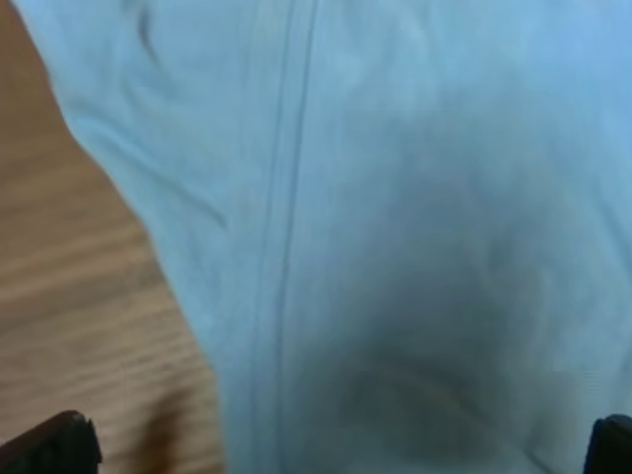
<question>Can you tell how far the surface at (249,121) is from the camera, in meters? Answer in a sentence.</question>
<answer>The range from the camera to the surface at (249,121) is 0.149 meters.</answer>
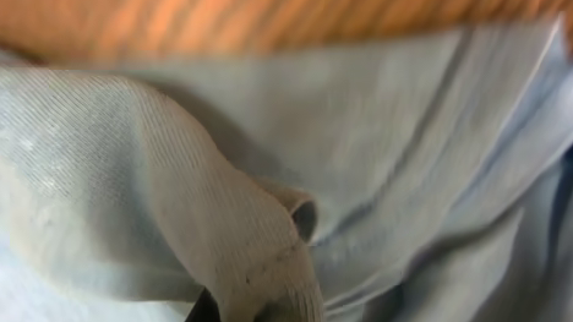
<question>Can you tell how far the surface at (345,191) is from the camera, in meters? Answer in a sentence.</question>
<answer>The range from the camera to the surface at (345,191) is 0.111 meters.</answer>
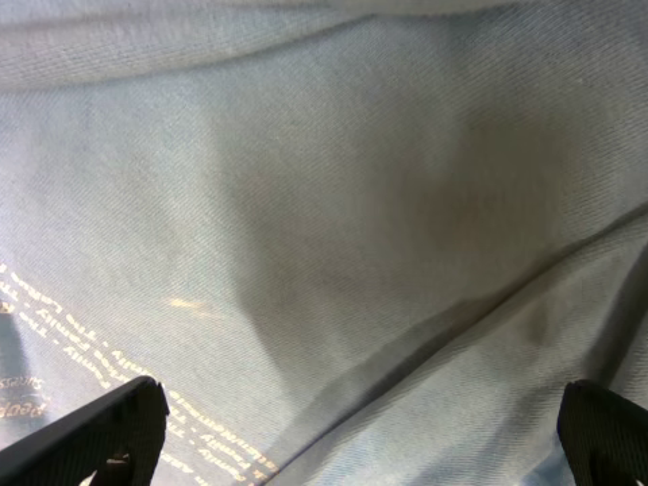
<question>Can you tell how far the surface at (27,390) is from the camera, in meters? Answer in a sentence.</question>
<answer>The range from the camera to the surface at (27,390) is 0.188 meters.</answer>
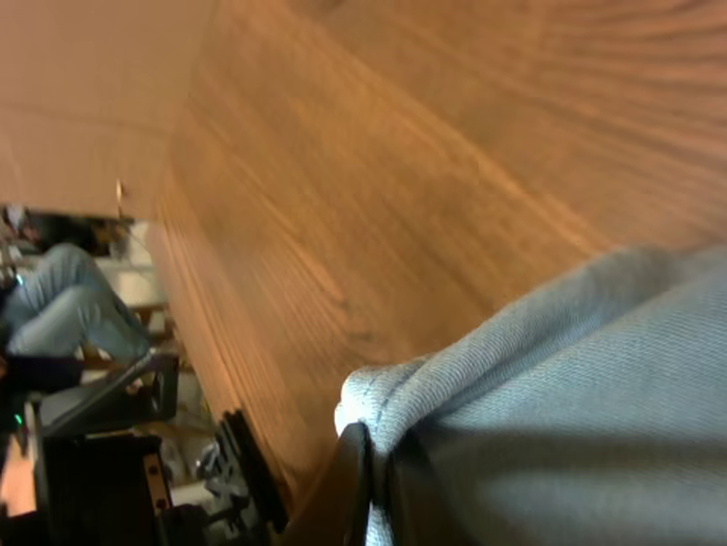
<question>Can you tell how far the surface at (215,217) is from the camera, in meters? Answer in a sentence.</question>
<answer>The range from the camera to the surface at (215,217) is 0.603 meters.</answer>
